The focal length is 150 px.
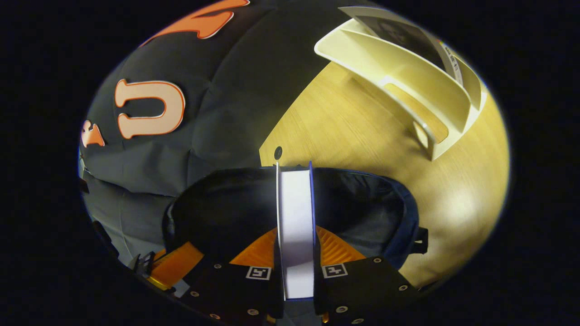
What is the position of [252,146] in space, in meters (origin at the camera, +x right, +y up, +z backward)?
(-0.189, 0.111, -0.683)

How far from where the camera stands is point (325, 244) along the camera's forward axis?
0.101 m

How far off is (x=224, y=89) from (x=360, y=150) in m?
0.436

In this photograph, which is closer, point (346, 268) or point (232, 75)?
point (346, 268)

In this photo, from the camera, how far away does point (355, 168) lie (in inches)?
12.08

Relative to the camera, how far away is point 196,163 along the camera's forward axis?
0.619 metres

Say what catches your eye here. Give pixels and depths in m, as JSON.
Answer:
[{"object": "light wooden table", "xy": [362, 149], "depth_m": 0.297}]

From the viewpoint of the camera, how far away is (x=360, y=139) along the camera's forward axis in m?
0.301

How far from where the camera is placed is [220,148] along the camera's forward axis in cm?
61.1

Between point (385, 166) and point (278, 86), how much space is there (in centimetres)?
42.6

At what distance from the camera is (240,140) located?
2.033 feet

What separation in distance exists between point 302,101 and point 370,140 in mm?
315

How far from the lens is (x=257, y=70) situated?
34.2 centimetres

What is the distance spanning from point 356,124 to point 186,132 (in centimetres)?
58.1

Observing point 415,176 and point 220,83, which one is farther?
point 220,83

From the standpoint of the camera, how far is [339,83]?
1.146ft

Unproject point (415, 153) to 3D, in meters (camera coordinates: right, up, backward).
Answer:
(0.232, 0.027, -0.198)

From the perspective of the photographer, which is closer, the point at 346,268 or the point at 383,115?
the point at 346,268
